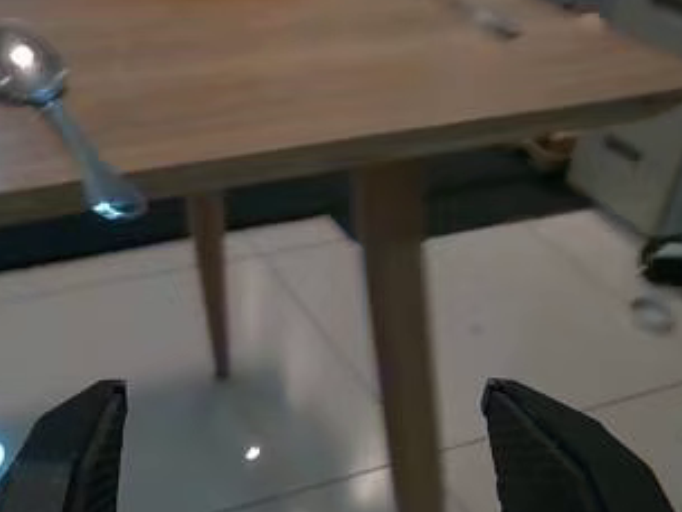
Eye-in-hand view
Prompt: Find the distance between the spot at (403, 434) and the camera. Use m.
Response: 0.695 m

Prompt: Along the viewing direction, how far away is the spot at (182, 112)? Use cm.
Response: 40.4 cm

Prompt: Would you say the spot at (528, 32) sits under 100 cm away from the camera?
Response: yes

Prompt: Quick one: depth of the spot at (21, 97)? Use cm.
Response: 40.2 cm

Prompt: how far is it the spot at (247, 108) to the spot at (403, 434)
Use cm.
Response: 35.6 cm

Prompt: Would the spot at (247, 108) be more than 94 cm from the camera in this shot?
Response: no

